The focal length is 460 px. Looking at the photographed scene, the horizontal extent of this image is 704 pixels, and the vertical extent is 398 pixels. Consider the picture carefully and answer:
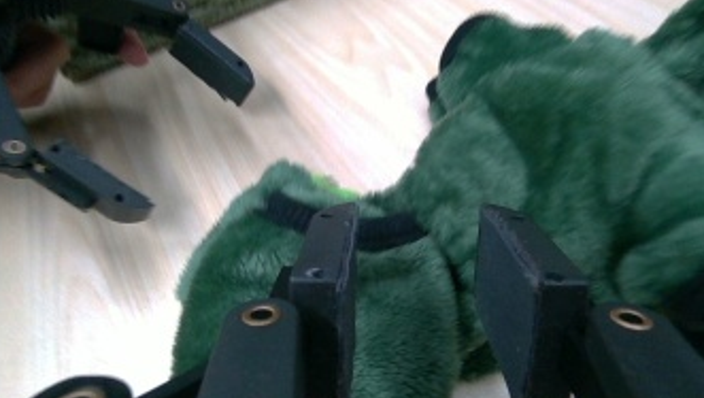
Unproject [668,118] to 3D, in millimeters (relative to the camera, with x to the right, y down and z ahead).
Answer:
(88, -23, 125)

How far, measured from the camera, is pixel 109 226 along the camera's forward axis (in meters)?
0.219

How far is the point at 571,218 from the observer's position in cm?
13.4

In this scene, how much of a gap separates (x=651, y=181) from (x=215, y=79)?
19.0cm

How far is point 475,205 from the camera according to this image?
5.69 inches

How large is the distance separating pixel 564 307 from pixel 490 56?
0.141 metres

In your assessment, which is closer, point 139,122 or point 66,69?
point 139,122

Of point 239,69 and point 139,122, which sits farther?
point 139,122

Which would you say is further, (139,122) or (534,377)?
(139,122)

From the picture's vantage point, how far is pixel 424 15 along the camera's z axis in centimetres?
28.5

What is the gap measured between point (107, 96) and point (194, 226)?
0.128m

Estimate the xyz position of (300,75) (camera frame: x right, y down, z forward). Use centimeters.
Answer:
(-2.9, -7.0, 26.7)

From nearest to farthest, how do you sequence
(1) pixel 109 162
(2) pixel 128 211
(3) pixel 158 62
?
(2) pixel 128 211 → (1) pixel 109 162 → (3) pixel 158 62

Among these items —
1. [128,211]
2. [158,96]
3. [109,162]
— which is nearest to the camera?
[128,211]

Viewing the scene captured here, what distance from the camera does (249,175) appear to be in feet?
0.734

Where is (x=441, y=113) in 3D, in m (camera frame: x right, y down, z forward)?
(0.042, -0.039, 0.213)

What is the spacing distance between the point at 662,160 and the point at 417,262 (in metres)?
0.073

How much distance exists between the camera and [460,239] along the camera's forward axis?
5.35 inches

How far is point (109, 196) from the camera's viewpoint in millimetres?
175

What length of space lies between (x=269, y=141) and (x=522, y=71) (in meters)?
0.131

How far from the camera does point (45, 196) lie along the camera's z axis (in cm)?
23.8

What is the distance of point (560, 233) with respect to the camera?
0.132 m

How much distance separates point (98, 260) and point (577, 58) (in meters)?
0.208
